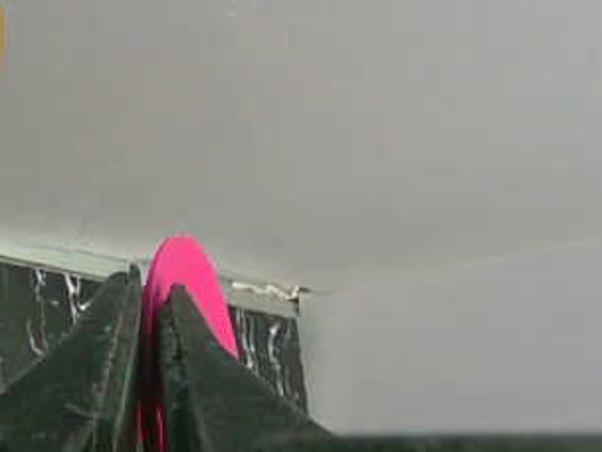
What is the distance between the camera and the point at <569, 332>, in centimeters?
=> 88.0
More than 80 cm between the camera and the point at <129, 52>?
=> no
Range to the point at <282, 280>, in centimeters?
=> 93.7
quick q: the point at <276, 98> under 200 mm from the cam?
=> no
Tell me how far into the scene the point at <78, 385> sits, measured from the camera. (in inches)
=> 3.5
